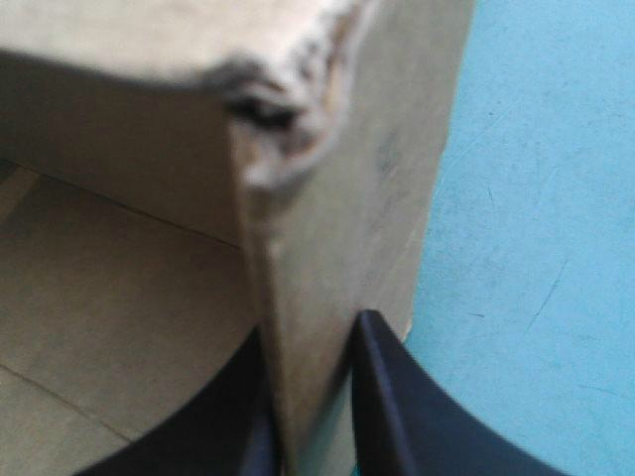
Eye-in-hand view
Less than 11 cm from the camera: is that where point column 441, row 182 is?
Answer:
no
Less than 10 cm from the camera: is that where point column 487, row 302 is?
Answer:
no
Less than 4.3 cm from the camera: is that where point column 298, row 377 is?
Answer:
no
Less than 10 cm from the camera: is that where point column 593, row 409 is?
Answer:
no
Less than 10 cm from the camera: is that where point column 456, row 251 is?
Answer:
no
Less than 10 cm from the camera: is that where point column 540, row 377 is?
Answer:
no
